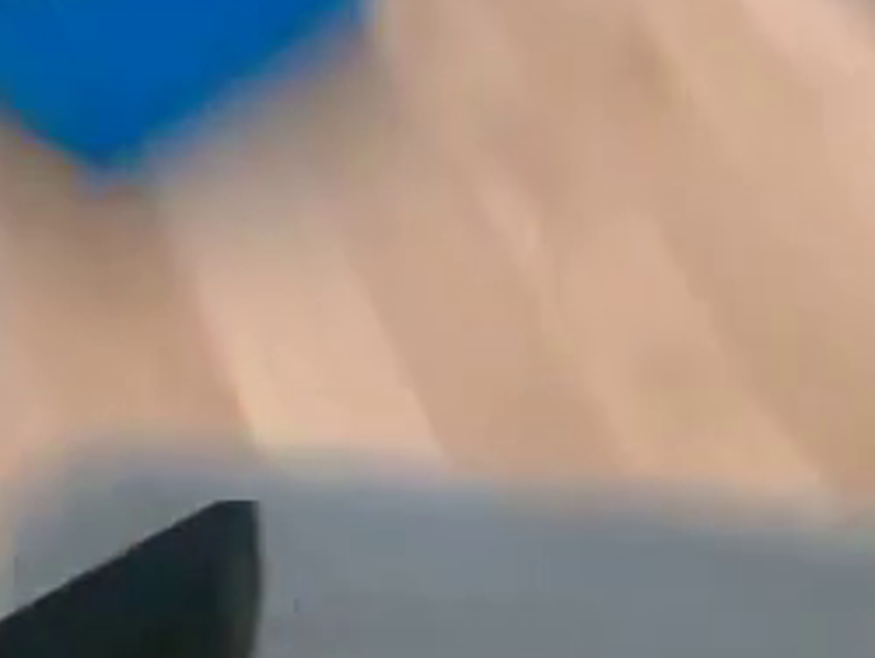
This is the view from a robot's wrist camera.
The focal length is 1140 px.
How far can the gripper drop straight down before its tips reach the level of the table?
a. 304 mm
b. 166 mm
b. 166 mm
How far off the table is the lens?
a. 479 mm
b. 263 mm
b. 263 mm
